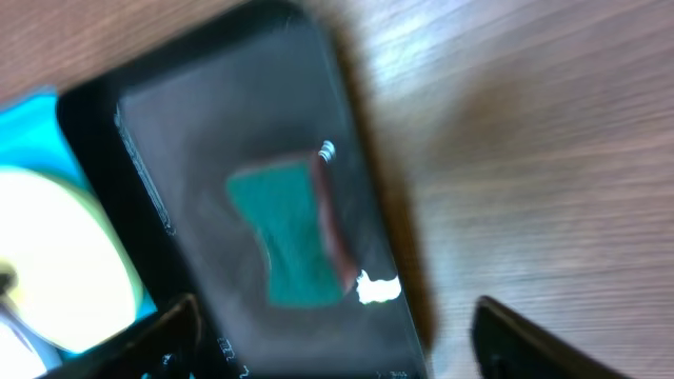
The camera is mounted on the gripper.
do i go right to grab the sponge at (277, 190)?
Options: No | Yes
No
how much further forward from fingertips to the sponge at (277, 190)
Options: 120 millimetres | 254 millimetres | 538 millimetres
120 millimetres
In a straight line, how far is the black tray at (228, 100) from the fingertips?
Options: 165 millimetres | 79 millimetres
165 millimetres
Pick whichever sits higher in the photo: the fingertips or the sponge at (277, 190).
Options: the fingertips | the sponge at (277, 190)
the sponge at (277, 190)
